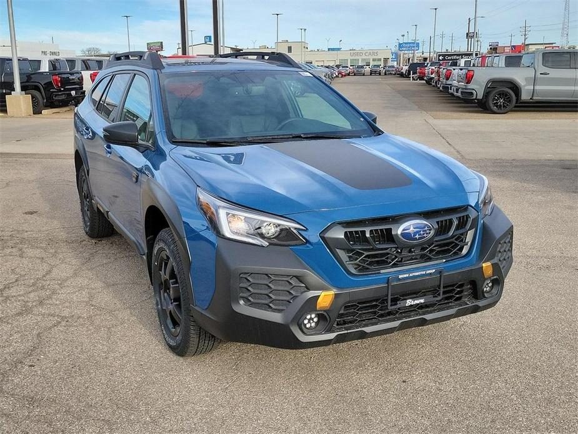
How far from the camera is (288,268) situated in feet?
9.30

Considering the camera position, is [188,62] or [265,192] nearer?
[265,192]

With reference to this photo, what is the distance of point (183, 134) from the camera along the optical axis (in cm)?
389

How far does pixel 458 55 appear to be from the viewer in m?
49.3

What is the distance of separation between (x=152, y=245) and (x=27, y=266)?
6.48 feet

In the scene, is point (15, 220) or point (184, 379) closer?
point (184, 379)

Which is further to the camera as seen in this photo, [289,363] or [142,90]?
[142,90]

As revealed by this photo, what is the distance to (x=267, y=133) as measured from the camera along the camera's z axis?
13.4 ft

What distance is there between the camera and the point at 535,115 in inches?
745

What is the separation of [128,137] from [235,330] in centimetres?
152

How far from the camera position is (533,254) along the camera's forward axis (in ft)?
17.9

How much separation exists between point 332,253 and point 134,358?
1.48 metres

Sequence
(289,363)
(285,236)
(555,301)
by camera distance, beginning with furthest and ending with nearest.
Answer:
(555,301)
(289,363)
(285,236)

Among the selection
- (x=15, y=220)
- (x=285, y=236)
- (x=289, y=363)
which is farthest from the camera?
(x=15, y=220)

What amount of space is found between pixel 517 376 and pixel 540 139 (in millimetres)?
11082

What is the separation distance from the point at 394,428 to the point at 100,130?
134 inches

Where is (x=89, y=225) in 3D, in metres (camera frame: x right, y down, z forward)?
(-1.96, 0.08, 5.94)

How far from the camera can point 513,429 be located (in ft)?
9.34

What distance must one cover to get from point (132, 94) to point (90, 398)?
2.37 metres

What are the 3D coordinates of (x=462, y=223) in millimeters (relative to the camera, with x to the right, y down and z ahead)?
(912, 34, 3176)

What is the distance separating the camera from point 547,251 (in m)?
5.50

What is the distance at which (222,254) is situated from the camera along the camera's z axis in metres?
2.89

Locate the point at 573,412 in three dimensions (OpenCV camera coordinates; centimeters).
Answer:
(140, 96, 297)
